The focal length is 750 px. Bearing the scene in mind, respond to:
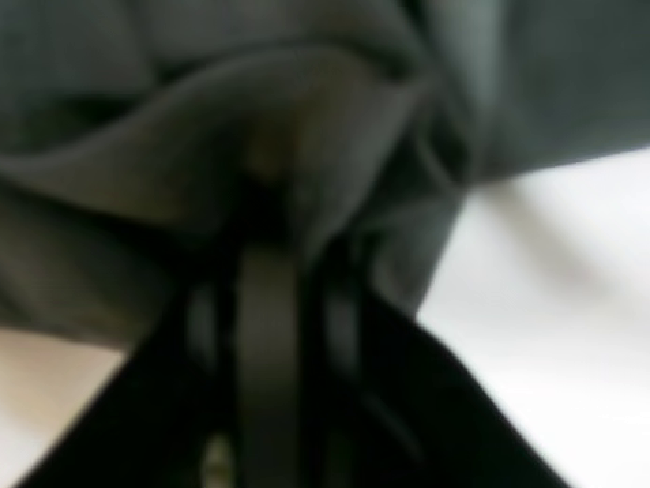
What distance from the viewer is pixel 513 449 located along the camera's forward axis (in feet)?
0.242

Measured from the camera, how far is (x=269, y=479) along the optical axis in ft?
0.308

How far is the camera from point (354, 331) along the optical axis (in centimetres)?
9.5

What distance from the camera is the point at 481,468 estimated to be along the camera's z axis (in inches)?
2.77
